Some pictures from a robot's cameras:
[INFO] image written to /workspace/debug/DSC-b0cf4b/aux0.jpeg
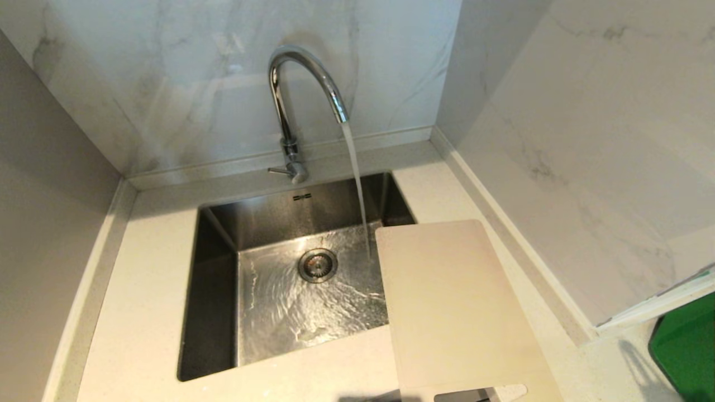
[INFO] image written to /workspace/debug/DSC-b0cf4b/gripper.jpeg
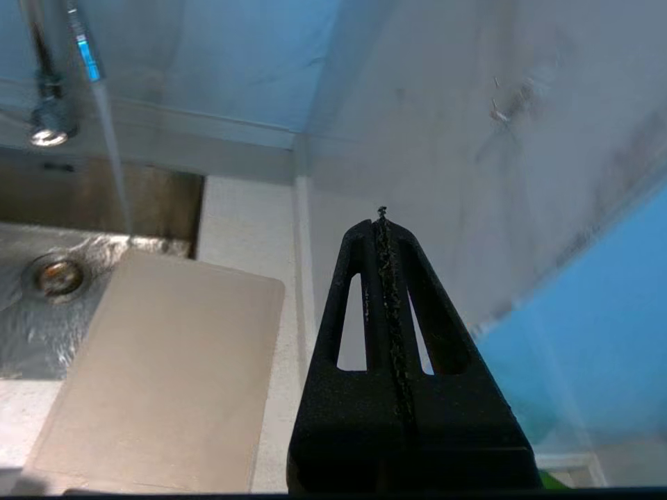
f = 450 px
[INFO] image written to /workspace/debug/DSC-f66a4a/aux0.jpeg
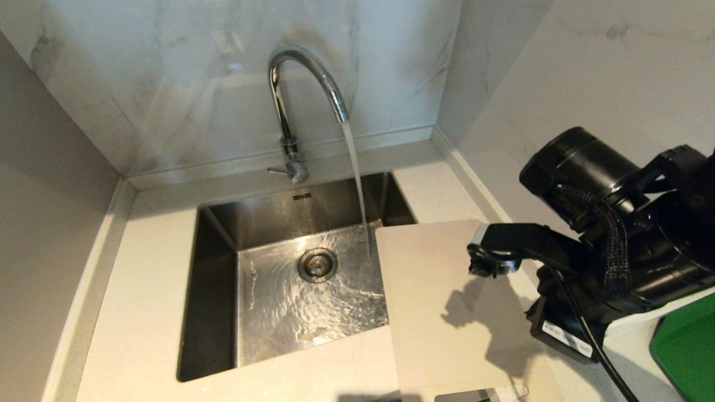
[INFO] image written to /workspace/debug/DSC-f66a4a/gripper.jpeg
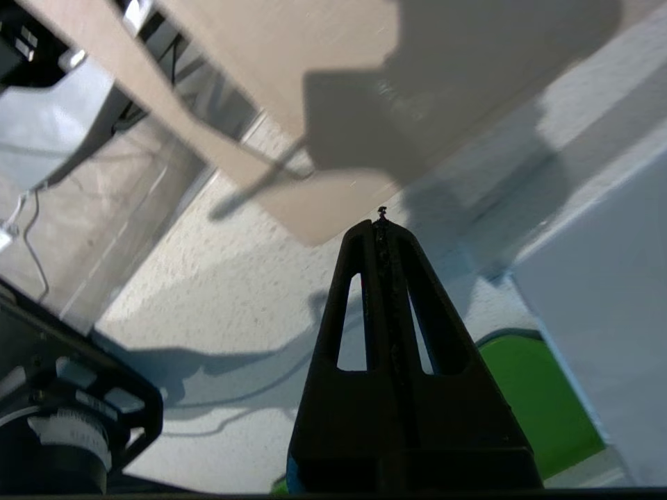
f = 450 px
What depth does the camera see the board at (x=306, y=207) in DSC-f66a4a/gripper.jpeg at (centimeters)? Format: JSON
{"value_cm": 29.6}
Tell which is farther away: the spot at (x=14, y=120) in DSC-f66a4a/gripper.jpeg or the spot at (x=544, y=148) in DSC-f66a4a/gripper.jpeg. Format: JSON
{"value": "spot at (x=14, y=120) in DSC-f66a4a/gripper.jpeg"}
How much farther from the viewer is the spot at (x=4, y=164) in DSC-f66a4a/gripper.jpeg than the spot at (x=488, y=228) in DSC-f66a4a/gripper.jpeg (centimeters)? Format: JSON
{"value_cm": 50.7}
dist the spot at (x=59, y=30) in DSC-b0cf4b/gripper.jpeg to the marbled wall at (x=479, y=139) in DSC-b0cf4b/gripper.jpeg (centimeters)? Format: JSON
{"value_cm": 68.0}
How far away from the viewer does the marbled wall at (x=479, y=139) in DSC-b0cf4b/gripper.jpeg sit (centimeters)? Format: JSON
{"value_cm": 33.2}
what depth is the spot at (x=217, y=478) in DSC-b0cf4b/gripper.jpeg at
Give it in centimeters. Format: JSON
{"value_cm": 51.4}
